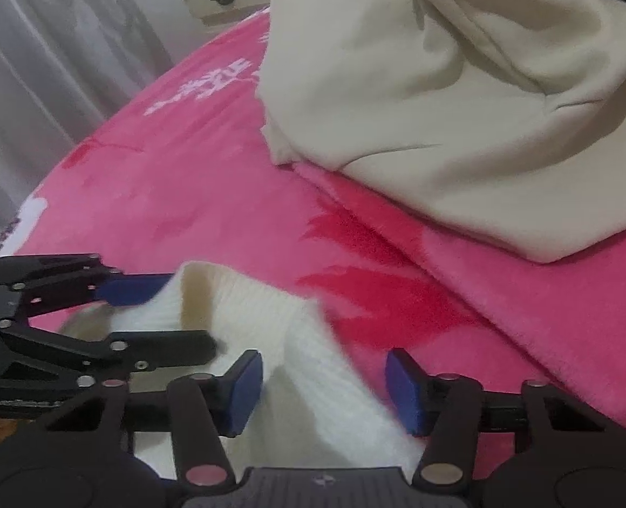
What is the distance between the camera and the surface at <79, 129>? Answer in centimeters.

109.4cm

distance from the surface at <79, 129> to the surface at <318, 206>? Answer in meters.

1.227m

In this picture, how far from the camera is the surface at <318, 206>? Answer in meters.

0.202m

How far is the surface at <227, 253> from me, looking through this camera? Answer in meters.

0.206m

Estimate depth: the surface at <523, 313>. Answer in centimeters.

12.4cm

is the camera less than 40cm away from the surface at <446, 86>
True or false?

True

